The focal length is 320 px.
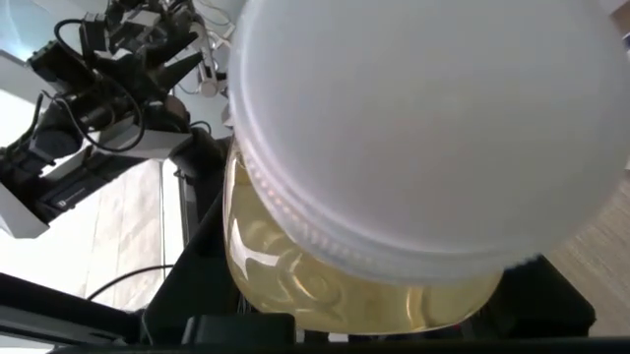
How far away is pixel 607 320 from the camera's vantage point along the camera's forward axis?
26.8 cm

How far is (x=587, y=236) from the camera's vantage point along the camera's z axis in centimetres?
30.0
